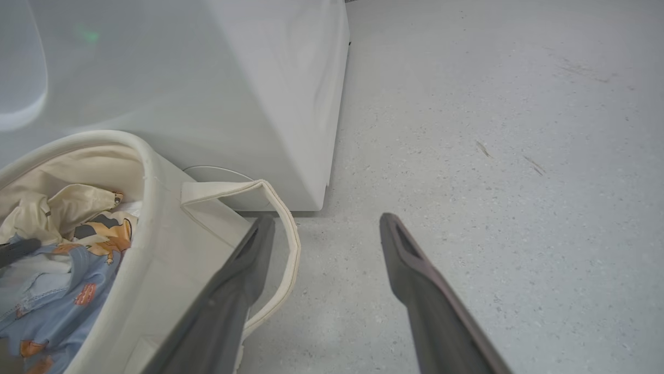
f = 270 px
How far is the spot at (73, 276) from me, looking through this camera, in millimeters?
About 217 mm.
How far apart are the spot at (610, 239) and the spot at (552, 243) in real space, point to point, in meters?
About 0.058 m.
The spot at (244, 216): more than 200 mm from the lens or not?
Yep.
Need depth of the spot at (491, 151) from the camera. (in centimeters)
About 38.1 cm.
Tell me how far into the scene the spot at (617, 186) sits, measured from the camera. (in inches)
About 12.4 in.
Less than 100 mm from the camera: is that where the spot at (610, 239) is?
Nope.
